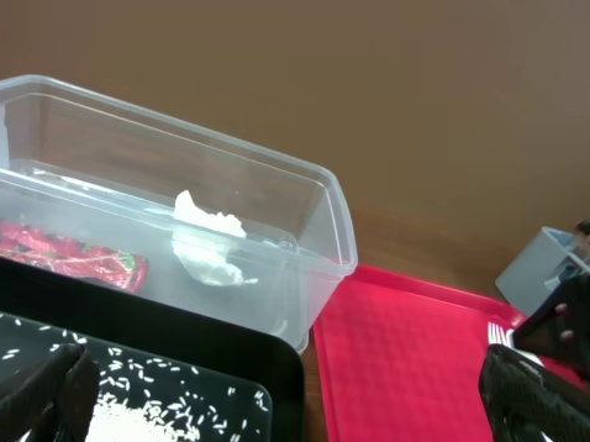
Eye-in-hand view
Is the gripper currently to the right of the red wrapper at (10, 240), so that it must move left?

Yes

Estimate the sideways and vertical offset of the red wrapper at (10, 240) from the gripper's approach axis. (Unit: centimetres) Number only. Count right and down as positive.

-21, 7

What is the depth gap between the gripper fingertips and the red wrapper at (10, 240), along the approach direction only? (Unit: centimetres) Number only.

19

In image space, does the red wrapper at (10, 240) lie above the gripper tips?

Yes

